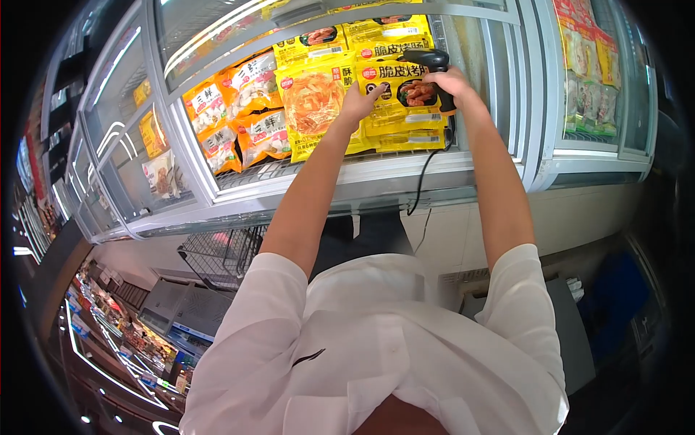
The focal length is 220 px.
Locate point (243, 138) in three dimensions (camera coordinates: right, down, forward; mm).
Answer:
(-424, -294, 742)

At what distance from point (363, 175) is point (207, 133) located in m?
0.81

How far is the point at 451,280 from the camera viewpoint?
1889 millimetres

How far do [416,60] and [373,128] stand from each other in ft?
0.61

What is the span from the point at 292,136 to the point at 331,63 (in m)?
0.23

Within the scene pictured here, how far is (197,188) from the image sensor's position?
0.44 meters

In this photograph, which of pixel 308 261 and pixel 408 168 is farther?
pixel 408 168

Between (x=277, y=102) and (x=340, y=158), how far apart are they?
0.52 metres

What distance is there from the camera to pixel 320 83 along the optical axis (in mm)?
508

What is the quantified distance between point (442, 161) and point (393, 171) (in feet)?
0.31

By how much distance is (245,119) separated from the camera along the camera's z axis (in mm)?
705

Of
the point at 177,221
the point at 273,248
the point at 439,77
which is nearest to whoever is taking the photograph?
the point at 273,248

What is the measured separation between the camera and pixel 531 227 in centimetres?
23.4

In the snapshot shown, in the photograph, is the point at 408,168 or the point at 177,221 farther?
the point at 177,221

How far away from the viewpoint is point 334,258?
0.58m

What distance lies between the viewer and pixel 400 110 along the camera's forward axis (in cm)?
45.1

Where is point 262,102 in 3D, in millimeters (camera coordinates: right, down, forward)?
(-336, -417, 689)

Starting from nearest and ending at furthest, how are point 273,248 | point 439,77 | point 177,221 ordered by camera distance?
point 273,248 < point 439,77 < point 177,221

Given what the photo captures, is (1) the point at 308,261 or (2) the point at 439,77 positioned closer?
(1) the point at 308,261

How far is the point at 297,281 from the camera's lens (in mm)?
235

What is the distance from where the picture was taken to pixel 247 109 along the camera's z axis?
0.69m

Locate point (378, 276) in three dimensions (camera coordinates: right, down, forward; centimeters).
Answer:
(5.4, 13.3, 47.5)

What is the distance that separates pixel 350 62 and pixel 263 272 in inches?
21.02
